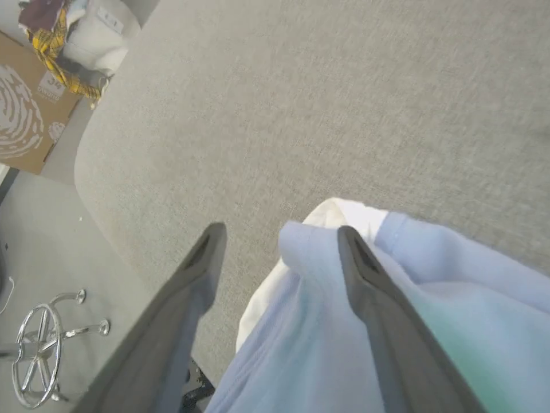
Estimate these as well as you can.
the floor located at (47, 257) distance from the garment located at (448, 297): 2.030 m
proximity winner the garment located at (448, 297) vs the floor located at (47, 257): the garment
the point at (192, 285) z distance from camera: 0.073 m
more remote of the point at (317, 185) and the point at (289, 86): the point at (289, 86)
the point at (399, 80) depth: 0.173 m
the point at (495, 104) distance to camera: 0.144 m
